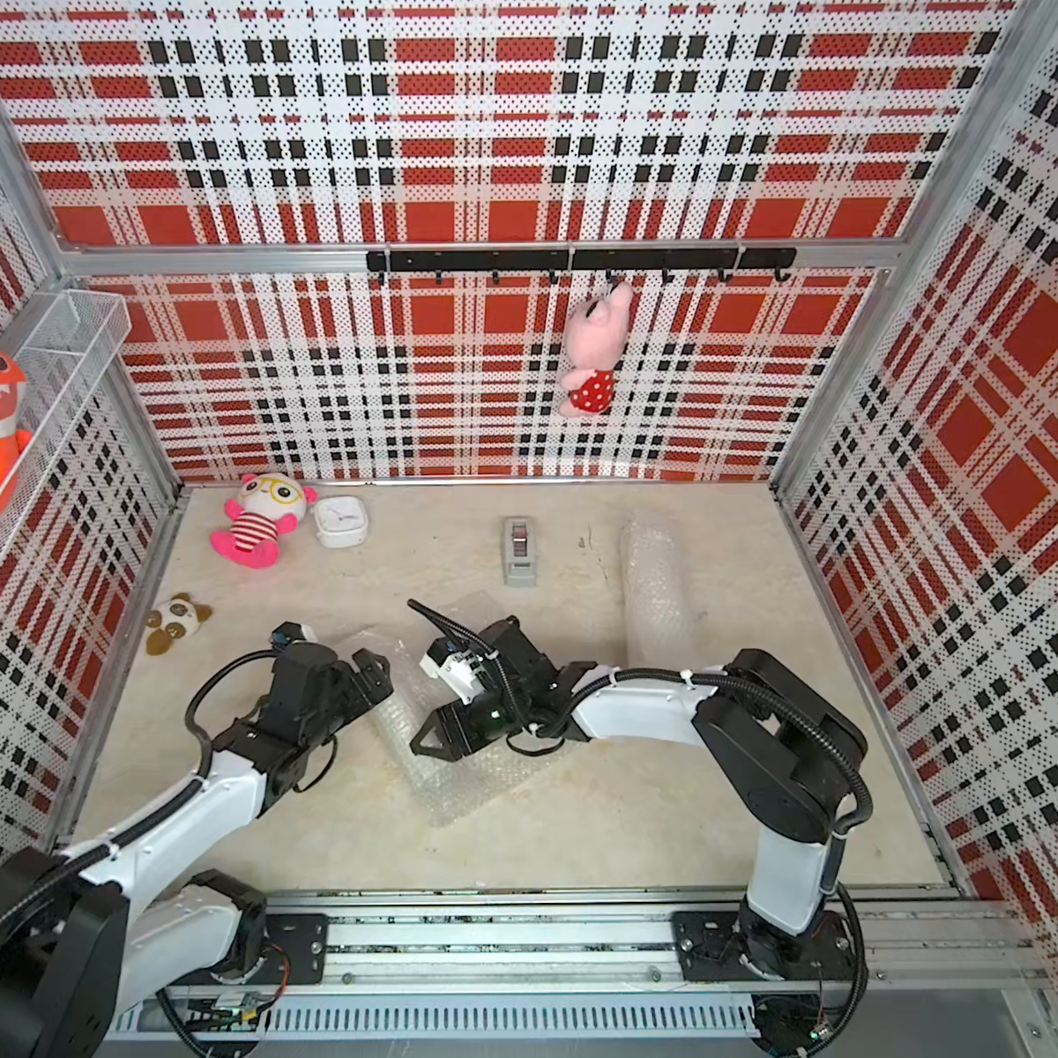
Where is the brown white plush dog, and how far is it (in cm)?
(178, 617), 101.3 cm
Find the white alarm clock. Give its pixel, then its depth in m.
(342, 518), 1.141 m
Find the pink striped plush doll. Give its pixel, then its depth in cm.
(268, 506), 111.8 cm
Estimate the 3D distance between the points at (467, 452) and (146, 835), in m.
0.911
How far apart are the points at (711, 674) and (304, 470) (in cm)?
93.1
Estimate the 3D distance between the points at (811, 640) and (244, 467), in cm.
104.8
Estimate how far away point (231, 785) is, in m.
0.569
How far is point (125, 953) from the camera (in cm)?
43.5
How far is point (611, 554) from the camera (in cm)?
113.8
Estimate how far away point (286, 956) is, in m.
0.741
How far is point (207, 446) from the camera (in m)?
1.215
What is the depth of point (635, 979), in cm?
73.9
